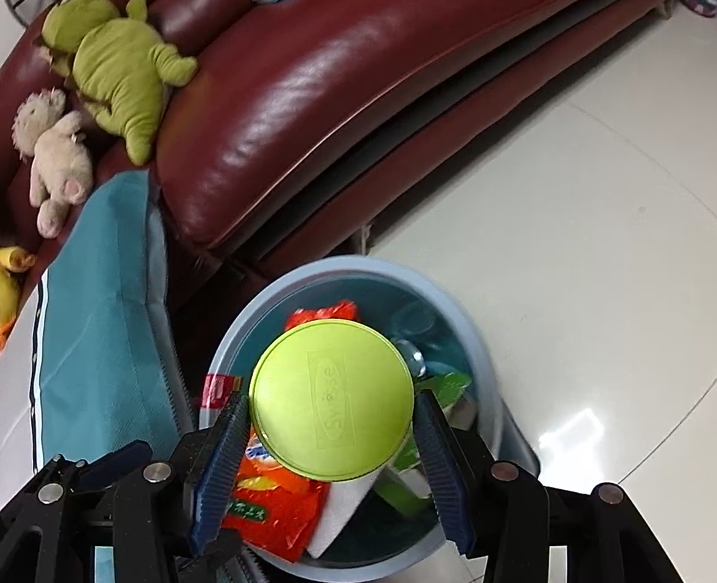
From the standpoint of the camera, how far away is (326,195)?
59.0 cm

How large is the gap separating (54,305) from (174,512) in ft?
1.699

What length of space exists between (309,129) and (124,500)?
1.609 ft

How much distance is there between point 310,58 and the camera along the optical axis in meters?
0.457

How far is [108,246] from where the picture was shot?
35.2 centimetres

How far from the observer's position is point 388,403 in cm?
11.3

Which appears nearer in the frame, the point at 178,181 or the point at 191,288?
the point at 178,181

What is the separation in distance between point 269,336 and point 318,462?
223 mm

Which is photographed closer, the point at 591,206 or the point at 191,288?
the point at 191,288

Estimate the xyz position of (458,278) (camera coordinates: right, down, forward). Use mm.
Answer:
(189, -25, 700)

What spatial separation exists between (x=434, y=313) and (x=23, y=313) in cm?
71.1

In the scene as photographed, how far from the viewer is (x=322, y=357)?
0.118 m

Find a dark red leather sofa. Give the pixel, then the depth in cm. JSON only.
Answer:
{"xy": [399, 51], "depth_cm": 44.8}

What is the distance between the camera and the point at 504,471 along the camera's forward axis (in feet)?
0.242

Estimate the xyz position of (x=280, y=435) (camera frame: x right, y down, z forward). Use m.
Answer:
(-0.024, 0.045, 0.110)

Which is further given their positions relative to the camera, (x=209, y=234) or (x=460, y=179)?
(x=460, y=179)

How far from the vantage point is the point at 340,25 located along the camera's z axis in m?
0.460

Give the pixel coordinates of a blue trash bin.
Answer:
(438, 332)

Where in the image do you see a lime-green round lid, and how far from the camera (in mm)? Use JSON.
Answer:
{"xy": [332, 399], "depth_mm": 113}

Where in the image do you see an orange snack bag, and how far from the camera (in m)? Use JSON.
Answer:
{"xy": [277, 500], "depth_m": 0.234}

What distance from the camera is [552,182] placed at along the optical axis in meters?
0.681
